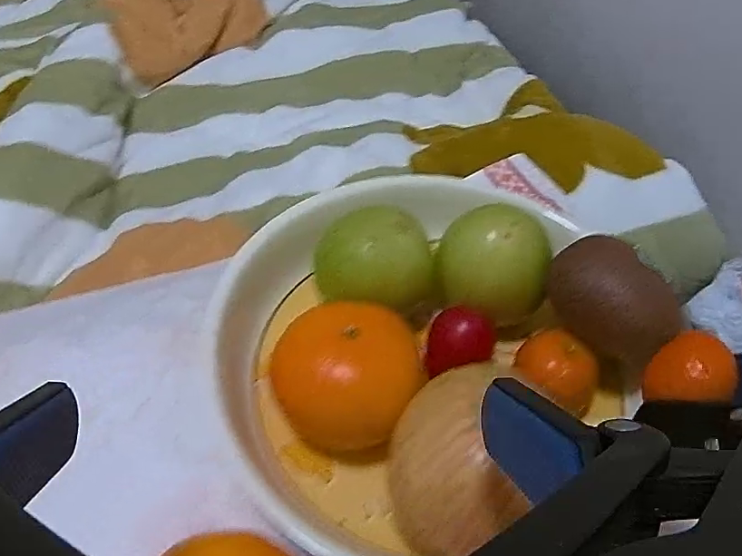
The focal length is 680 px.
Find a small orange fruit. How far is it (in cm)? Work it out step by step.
Location: (348, 371)
Edge pixels: (328, 303), (366, 449)
Span in the image = sqrt((366 - 328)^2 + (449 - 303)^2) = 151 px
True span: about 5.7 cm
Distance from the camera = focal length * true span / span in the image = 680 * 5.7 / 151 = 25.7 cm
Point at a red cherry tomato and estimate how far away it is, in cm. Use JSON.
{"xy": [459, 338], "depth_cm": 26.3}
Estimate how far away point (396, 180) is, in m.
0.329
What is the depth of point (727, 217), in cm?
70.3
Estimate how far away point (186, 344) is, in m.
0.299
